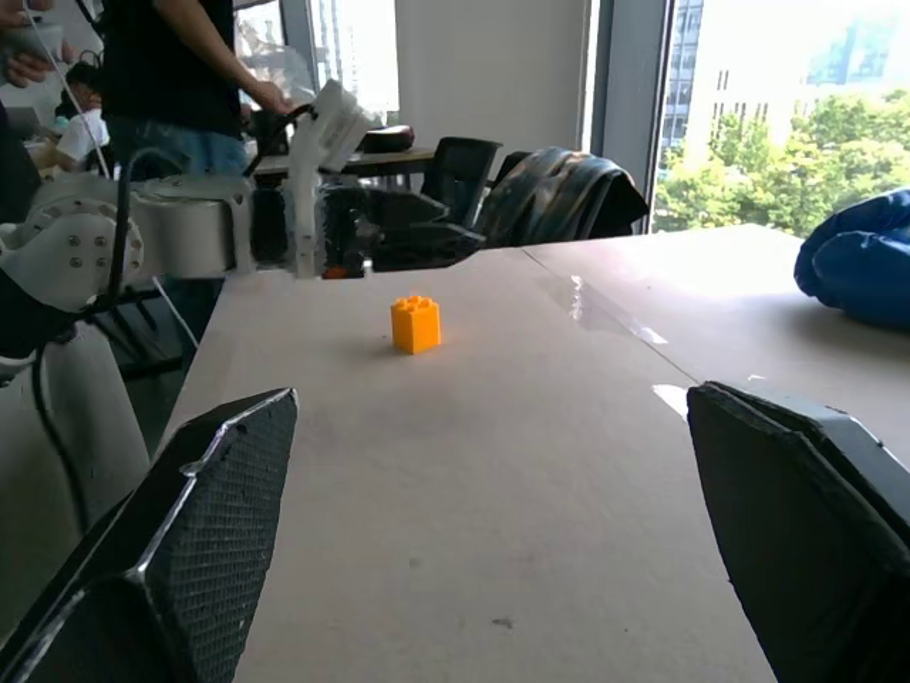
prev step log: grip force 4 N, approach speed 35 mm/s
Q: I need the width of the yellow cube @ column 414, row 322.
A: 42 millimetres
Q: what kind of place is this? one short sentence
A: It's an indoor workspace with tables, chairs and big windows.
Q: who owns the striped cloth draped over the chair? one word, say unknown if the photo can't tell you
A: Unknown
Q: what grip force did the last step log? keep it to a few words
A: 4 N
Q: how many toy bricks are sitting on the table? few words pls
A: Just one
